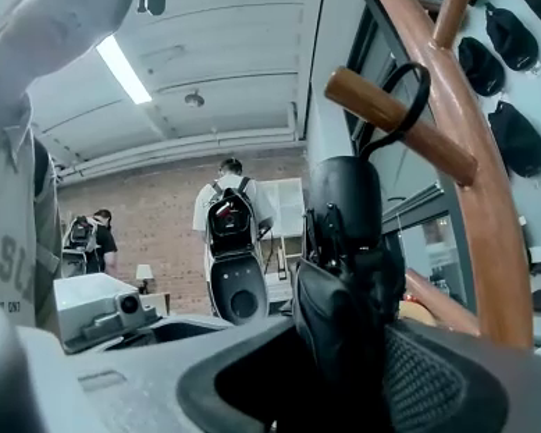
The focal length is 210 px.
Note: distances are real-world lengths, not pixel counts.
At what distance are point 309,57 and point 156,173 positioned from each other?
100.27 inches

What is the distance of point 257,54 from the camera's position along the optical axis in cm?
184.2

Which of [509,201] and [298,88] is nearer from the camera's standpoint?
[509,201]

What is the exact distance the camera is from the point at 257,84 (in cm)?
221.6

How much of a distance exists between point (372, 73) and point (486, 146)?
6.022ft

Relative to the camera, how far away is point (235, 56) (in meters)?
1.858

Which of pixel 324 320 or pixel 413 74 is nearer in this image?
pixel 324 320

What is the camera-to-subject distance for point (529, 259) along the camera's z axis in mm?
310

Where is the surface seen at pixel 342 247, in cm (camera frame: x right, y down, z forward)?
(3.1, 1.4, 8.7)

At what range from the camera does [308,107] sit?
233.9 cm

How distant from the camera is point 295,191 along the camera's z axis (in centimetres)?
250.2

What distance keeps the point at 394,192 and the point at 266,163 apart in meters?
2.057

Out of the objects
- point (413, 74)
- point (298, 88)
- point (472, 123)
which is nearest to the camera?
point (472, 123)

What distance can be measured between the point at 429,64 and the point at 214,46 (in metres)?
2.301

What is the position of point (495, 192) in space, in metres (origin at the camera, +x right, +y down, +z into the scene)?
(0.112, -0.013, 0.067)

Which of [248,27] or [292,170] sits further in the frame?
[292,170]

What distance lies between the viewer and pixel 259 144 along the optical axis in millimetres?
2789

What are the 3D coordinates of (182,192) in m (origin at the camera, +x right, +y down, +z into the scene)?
(-1.199, -0.314, 2.949)

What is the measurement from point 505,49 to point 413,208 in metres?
0.766

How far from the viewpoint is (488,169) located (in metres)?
0.070

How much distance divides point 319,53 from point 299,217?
1.686m

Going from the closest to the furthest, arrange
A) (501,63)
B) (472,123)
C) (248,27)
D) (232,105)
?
(472,123)
(501,63)
(248,27)
(232,105)

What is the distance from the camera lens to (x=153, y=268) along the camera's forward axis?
277.3 centimetres
